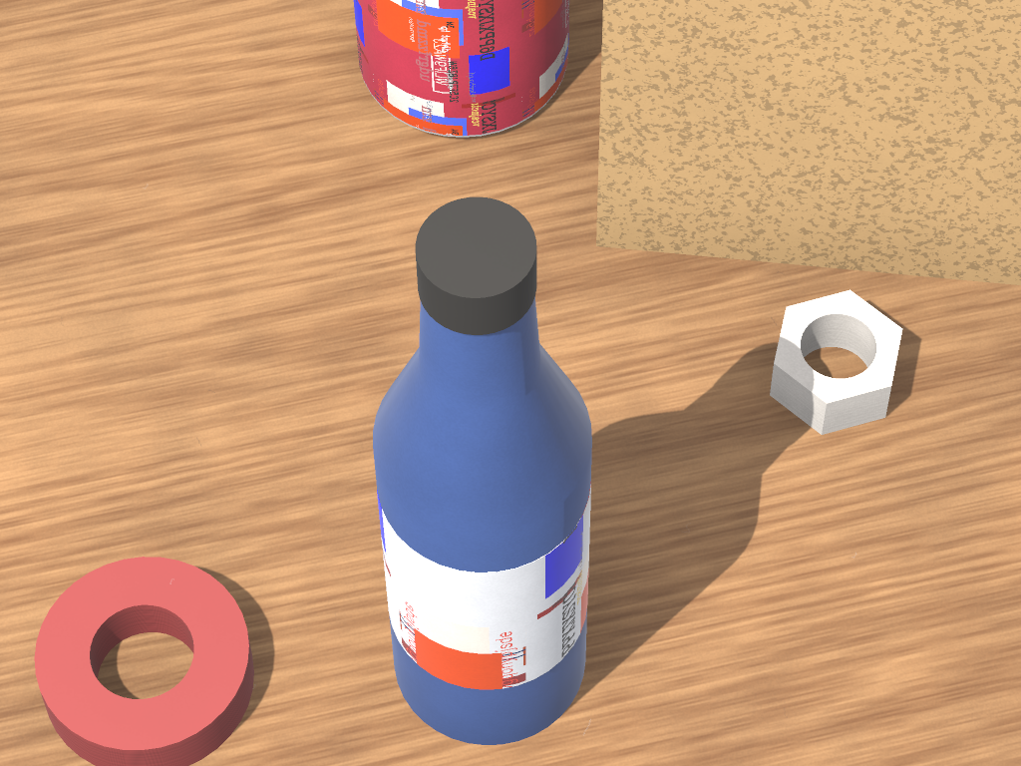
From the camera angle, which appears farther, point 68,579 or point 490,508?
point 68,579

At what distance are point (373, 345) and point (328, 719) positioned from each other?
136 mm

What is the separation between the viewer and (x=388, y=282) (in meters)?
1.005

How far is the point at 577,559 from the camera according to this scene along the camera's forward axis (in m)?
0.846

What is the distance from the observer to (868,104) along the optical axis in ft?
3.040

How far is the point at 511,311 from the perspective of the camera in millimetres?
738

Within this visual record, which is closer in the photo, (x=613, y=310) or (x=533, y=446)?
(x=533, y=446)

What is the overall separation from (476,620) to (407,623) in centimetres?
3.3

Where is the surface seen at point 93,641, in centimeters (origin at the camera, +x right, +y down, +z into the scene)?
(-12.8, 8.0, 91.8)

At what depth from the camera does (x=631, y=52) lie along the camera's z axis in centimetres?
91.8

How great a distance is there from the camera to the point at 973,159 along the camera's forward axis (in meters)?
0.945

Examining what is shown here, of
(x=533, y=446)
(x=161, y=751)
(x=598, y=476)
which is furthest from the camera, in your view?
(x=598, y=476)

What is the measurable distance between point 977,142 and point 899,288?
8.0cm

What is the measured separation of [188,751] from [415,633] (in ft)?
0.289

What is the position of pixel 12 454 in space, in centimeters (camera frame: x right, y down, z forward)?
(-16.2, 2.3, 97.2)

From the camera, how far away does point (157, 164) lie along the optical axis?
1.031m

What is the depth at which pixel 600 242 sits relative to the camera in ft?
3.314

